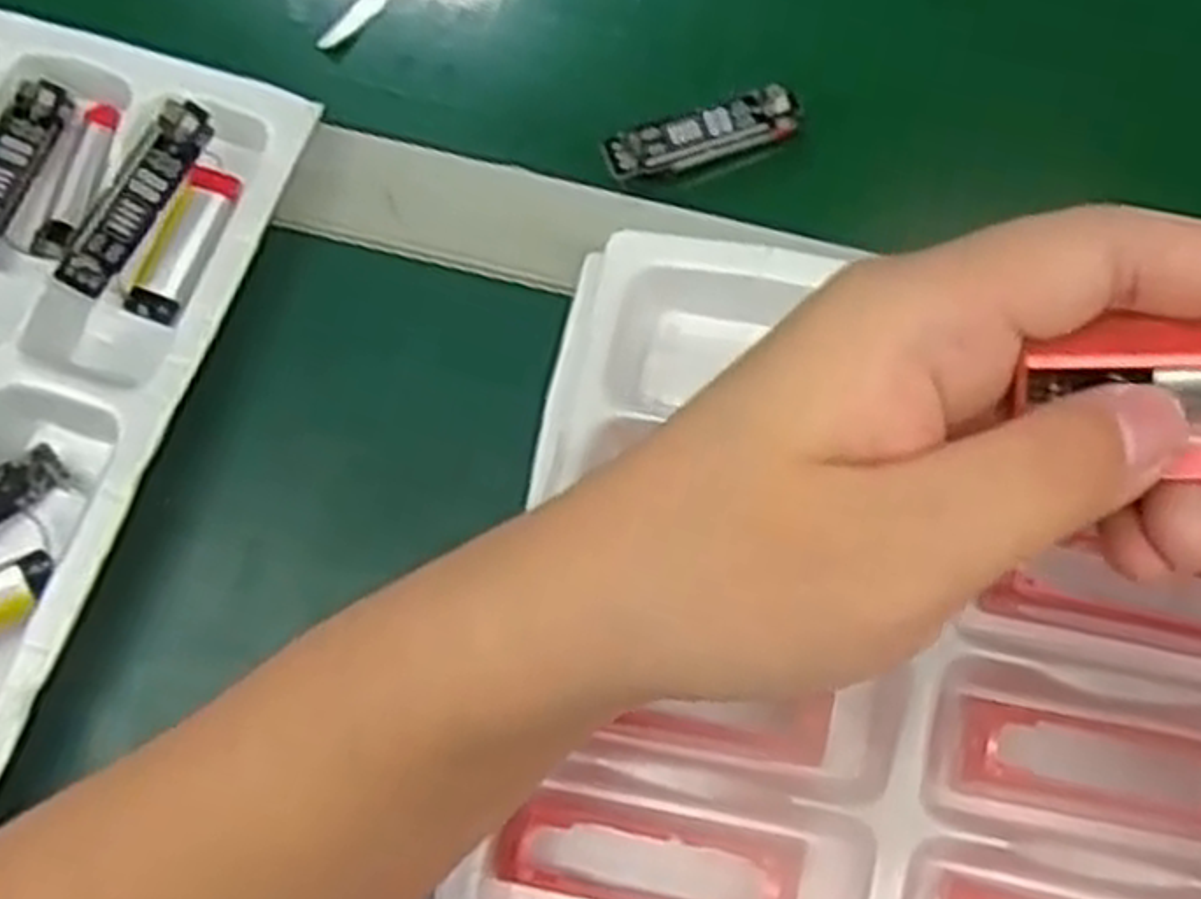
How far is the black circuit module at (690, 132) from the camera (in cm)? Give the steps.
Endpoints: (608, 169), (799, 108)
Real size ≈ 6.9 cm
Apparent size = √((799 − 608)² + (169 − 108)²) = 201 px
Focal length ≈ 1300 px
Depth = focal length × real size / apparent size = 1300 × 6.9 / 201 = 44.6 cm
